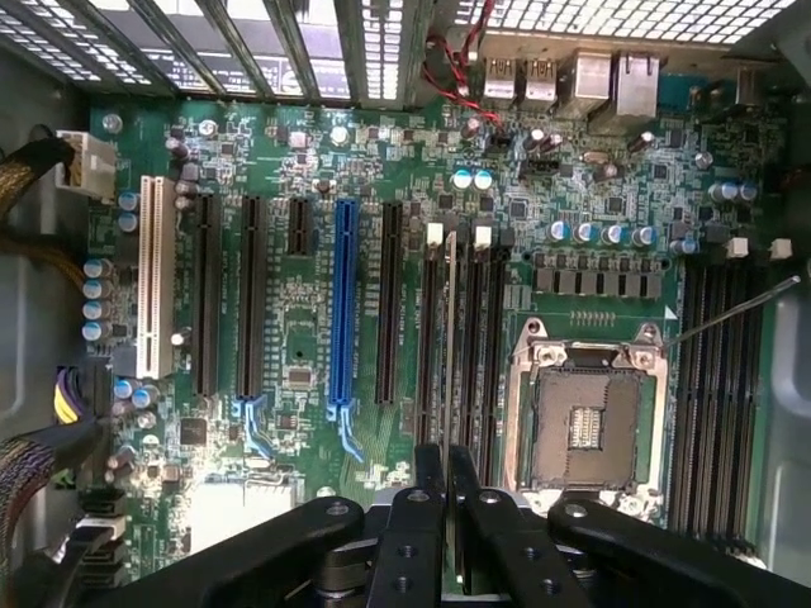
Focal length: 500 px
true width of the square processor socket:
2 inches
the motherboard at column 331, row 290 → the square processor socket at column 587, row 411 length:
5 inches
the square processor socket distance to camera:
9 inches
